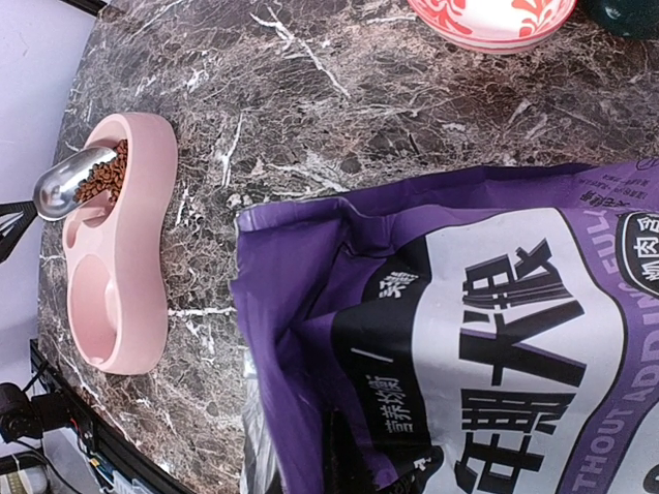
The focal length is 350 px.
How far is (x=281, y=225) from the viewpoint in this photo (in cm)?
11.6

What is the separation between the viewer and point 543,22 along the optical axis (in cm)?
17.4

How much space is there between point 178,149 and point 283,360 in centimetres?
32.4

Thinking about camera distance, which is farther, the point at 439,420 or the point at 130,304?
the point at 130,304

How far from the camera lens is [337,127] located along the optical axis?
10.42 inches

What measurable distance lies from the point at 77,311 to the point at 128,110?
0.268 m

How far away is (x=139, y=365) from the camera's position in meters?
0.327

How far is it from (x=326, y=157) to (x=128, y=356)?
275 mm

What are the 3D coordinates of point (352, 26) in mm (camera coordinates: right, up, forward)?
(21, 188, 263)

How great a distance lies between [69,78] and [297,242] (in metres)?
0.733

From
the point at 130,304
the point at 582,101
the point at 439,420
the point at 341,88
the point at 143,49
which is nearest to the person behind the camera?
the point at 439,420

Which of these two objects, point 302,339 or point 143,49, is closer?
point 302,339

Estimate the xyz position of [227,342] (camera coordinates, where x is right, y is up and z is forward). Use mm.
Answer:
(-91, -86, 301)

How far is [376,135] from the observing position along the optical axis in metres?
0.251

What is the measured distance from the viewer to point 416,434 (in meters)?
0.088

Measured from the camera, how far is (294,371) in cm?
8.8

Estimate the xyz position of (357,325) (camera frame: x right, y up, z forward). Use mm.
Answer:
(7, -19, 86)

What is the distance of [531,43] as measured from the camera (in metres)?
0.158

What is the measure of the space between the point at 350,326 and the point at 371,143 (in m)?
0.193

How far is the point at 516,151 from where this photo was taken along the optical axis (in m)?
0.208

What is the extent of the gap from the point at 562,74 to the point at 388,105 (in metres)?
0.133

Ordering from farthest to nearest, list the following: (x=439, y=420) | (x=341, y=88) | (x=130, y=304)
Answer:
(x=130, y=304) > (x=341, y=88) > (x=439, y=420)

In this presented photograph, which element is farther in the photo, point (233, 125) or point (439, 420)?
point (233, 125)
